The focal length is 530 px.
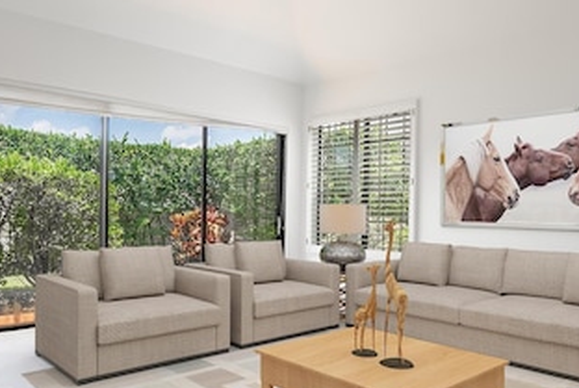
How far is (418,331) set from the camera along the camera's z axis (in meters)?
4.28

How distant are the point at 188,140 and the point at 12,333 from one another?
8.16 feet

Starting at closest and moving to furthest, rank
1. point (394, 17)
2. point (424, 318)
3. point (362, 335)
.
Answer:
point (362, 335) → point (424, 318) → point (394, 17)

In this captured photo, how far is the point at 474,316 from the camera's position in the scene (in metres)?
3.83

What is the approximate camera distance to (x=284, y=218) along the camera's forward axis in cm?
663

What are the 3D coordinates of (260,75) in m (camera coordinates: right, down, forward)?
(-0.30, -1.39, 6.42)

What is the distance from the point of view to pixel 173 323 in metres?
3.88

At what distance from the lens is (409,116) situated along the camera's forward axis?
554cm

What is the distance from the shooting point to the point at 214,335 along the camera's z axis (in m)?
4.13

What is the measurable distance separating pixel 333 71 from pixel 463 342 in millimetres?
3545

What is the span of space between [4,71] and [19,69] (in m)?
0.11

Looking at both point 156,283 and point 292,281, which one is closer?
point 156,283

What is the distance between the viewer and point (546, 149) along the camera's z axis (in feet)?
14.3

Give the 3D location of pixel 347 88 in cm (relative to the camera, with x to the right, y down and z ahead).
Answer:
(71, -122, 620)

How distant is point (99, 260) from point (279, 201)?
2.76 m

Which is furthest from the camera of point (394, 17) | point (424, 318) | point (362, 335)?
point (394, 17)

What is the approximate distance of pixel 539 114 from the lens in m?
4.42

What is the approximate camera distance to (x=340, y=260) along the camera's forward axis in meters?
5.18

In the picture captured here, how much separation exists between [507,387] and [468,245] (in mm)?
1843

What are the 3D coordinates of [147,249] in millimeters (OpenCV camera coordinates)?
(-1125, 465, 4496)

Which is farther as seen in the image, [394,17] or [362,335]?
[394,17]

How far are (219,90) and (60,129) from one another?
1.65 m

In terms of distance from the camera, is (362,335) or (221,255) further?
(221,255)
